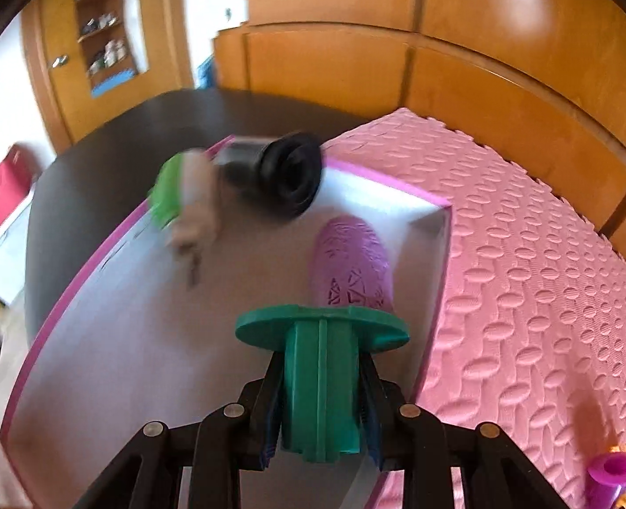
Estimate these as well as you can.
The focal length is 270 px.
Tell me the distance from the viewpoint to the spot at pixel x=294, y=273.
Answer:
16 cm or so.
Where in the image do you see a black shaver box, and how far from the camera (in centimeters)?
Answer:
I can't tell, because I don't see any black shaver box.
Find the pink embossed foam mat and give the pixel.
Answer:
x=547, y=261
